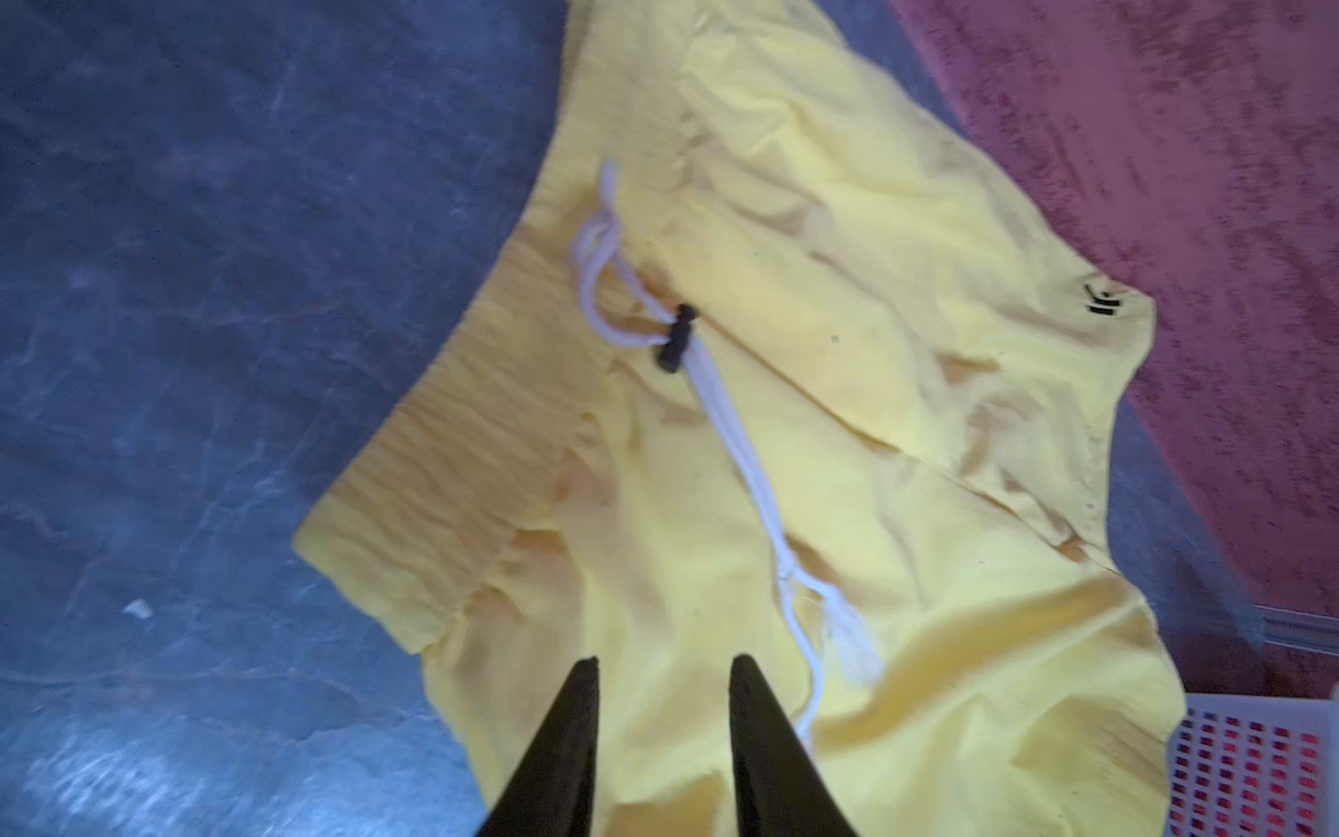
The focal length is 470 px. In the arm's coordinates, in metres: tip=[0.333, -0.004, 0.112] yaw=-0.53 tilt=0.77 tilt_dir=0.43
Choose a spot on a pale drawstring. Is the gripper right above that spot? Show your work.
Pale drawstring: pixel (746, 462)
Spot straight below the gripper: (562, 613)
Gap right in the picture: about 0.070 m
Gap up in the picture: about 0.045 m
Picture right, in the arm's axes = (cos(yaw), sin(yaw)) = (cos(-0.53), sin(-0.53)) = (0.863, -0.506)
Picture up, in the arm's axes = (-sin(yaw), cos(yaw)) = (0.506, 0.863)
Move = gap right * picture right + gap up * picture up = 0.070 * (0.863, -0.506) + 0.045 * (0.506, 0.863) = (0.083, 0.003) m
Target = tip + move = (0.333, -0.004) + (0.083, 0.003) = (0.416, -0.001) m
Length of the move = sqrt(0.083^2 + 0.003^2) = 0.083 m
Lined up (within 0.02 m)? 0.083 >= 0.02, so no
